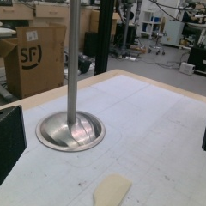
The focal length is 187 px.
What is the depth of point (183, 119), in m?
0.497
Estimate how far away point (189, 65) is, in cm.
313.5
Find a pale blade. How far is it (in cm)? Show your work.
Location: (111, 191)
Opposite edges: (94, 189), (129, 189)
Apparent size = 129 - 94 = 35 px
Real size ≈ 5.3 cm
Distance from the camera = focal length * real size / apparent size = 187 * 5.3 / 35 = 28.3 cm
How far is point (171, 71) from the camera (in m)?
3.253
